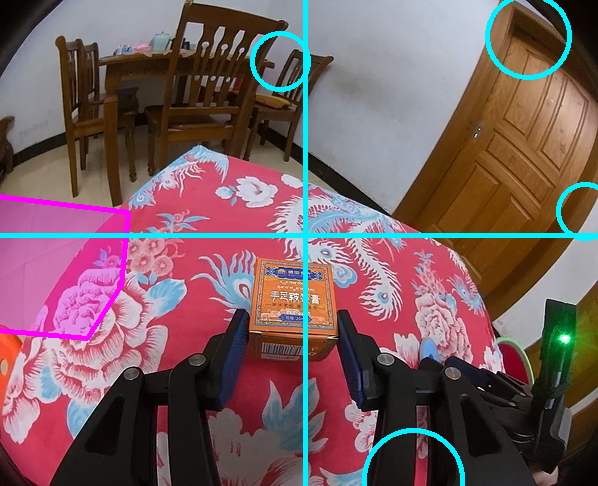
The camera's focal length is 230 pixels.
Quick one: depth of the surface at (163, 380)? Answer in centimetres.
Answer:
6.7
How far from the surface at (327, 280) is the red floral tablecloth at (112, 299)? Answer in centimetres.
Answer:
16.5
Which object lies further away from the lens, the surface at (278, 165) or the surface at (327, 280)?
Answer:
surface at (278, 165)
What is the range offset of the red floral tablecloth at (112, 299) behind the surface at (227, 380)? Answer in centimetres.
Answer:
6.5
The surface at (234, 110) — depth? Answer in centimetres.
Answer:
82.2
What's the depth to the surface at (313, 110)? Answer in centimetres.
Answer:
150.1
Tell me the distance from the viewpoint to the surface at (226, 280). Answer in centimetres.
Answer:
19.3
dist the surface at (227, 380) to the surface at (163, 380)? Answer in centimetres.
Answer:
2.5
